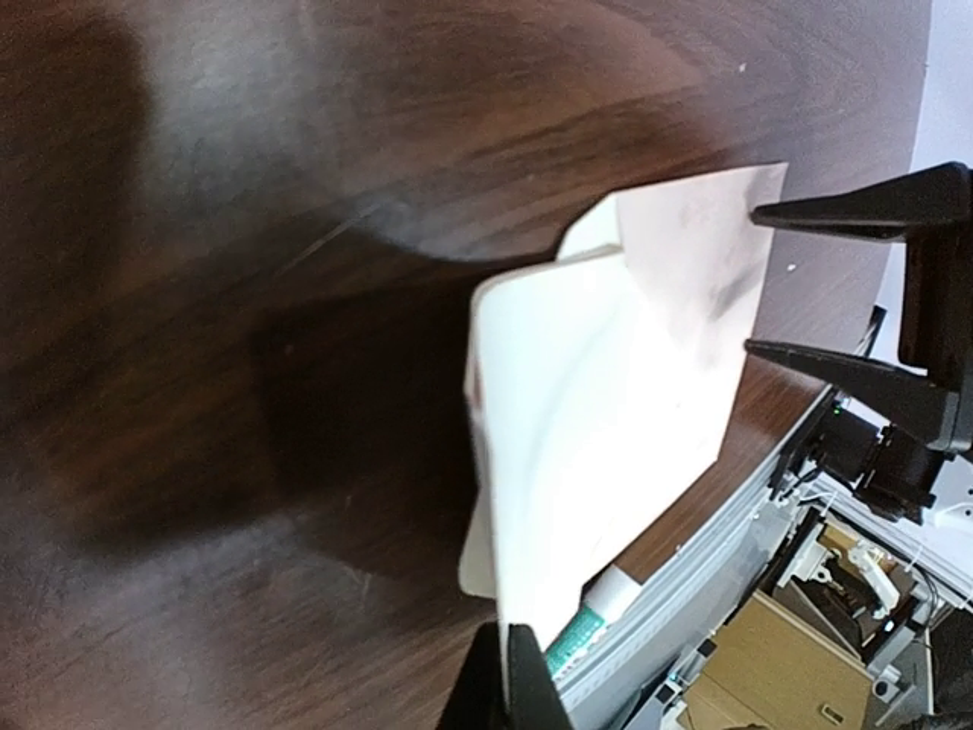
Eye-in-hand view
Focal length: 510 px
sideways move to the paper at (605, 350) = Right by 2.8 centimeters.
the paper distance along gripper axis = 6.8 centimeters.
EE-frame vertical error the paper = Up by 3.7 centimeters.
